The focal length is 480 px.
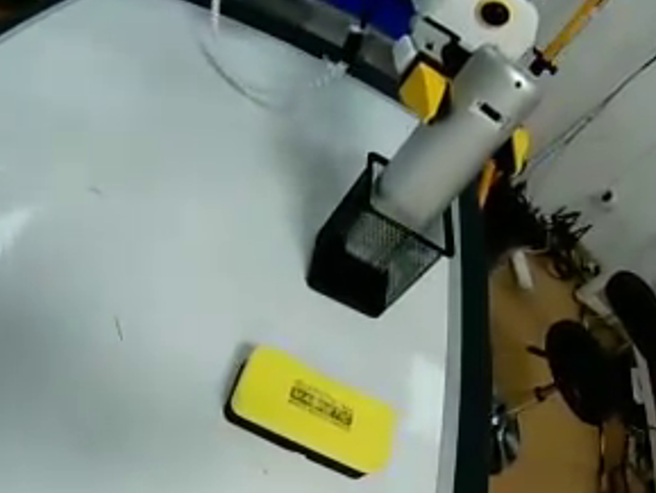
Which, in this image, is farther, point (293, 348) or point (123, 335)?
point (293, 348)

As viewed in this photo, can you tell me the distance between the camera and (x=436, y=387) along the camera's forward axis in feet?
1.278

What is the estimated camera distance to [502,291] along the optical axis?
205.1 centimetres

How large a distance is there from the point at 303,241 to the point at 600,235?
2956 mm

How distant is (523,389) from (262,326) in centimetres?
167.3

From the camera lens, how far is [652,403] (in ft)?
6.311

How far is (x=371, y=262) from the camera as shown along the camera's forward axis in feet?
1.194

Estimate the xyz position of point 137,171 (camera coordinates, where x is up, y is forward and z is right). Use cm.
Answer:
(6.9, 38.3, -15.8)

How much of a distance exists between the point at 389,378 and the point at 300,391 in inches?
3.96

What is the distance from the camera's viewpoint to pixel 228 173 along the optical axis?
43.2cm

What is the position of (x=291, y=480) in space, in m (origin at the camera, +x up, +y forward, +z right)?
(-0.147, 0.277, -0.022)

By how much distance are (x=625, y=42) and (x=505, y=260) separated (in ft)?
4.560

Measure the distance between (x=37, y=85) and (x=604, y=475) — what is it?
2315 mm

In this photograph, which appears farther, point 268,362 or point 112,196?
point 112,196

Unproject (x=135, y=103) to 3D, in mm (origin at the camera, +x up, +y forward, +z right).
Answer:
(152, 439, -185)

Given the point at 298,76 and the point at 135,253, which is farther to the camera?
the point at 298,76

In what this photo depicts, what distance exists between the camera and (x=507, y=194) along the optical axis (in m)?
2.156

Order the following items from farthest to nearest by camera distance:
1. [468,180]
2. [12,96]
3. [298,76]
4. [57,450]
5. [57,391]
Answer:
[298,76] > [12,96] > [468,180] > [57,391] > [57,450]

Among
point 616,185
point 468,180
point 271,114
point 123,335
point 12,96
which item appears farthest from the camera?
point 616,185

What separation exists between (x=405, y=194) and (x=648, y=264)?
2696mm

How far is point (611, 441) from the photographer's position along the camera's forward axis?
188.1 centimetres

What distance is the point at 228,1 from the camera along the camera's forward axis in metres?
0.714

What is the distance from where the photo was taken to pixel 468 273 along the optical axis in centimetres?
52.0
